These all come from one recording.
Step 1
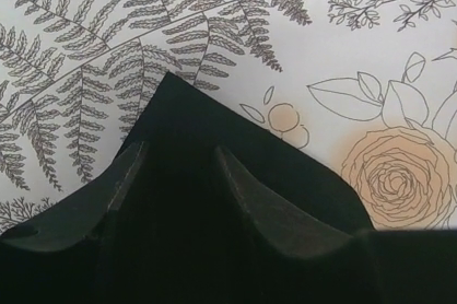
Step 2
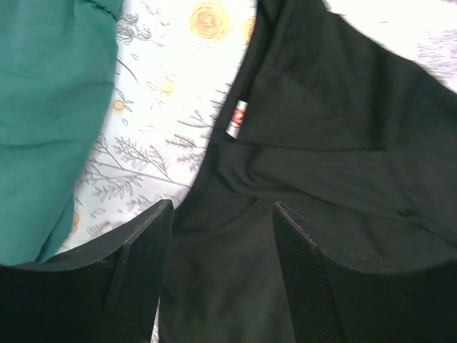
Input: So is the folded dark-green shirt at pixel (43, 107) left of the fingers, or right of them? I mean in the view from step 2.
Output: Going by the photo, left.
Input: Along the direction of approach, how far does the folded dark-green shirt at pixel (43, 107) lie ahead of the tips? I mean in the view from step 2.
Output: 6.3cm along the approach axis.
